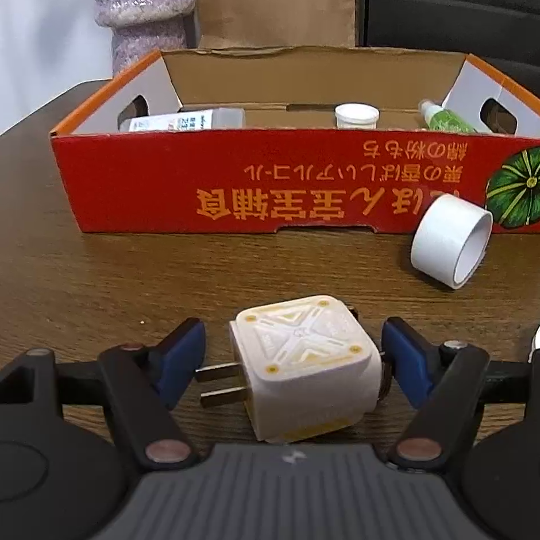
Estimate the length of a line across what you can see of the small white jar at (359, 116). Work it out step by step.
Actual size: about 4.0 cm
Edges: (335, 116), (379, 116)
Size in the image = 379 - 335 = 44 px
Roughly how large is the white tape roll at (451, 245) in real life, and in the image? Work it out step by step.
Actual size: about 4.1 cm
Edges: (432, 278), (470, 203)
Size in the image = sqrt((470 - 432)^2 + (278 - 203)^2) = 84 px
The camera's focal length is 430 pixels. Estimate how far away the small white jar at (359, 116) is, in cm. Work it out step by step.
Distance = focal length * actual size / size in the image = 430 * 4.0 / 44 = 39.1 cm
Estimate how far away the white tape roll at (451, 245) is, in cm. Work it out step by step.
Distance = focal length * actual size / size in the image = 430 * 4.1 / 84 = 21.0 cm
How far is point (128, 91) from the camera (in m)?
0.319
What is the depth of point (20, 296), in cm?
20.5
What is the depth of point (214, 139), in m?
0.214
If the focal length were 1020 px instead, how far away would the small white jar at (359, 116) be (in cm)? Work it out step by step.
Distance = focal length * actual size / size in the image = 1020 * 4.0 / 44 = 92.7 cm
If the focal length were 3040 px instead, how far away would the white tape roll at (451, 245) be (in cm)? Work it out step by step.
Distance = focal length * actual size / size in the image = 3040 * 4.1 / 84 = 148.4 cm
